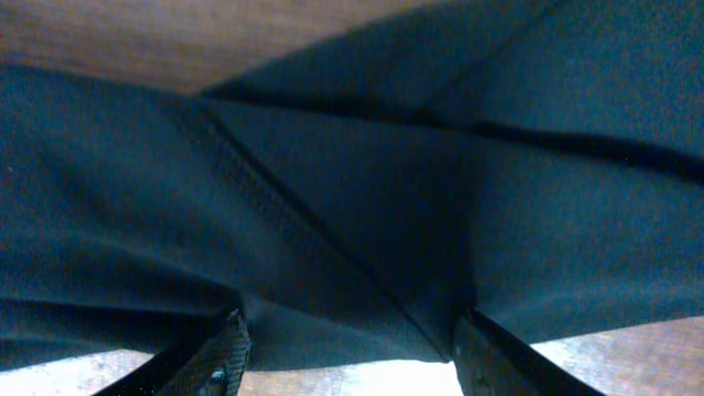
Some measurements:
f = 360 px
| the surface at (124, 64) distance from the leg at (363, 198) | 2.8 inches |
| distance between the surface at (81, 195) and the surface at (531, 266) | 4.8 inches |
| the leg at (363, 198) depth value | 3.7 inches |
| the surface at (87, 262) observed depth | 3.9 inches |
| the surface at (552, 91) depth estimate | 3.4 inches |
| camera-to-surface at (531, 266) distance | 3.7 inches |
